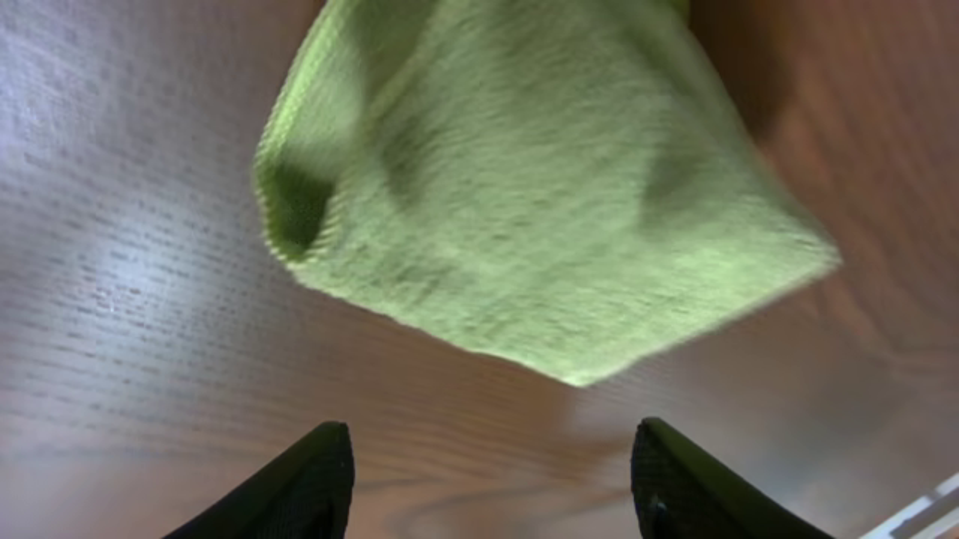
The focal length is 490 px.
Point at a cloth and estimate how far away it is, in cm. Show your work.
Position in the image: (517, 189)
Edges: (258, 192), (784, 192)
Apparent size = 784 − 258 = 526 px
Real size ≈ 13.1 cm
Depth = focal length × real size ÷ apparent size = 490 × 13.1 ÷ 526 = 12.2 cm
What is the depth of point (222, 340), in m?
0.17
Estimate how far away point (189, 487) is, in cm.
20.8
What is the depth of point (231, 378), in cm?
18.0
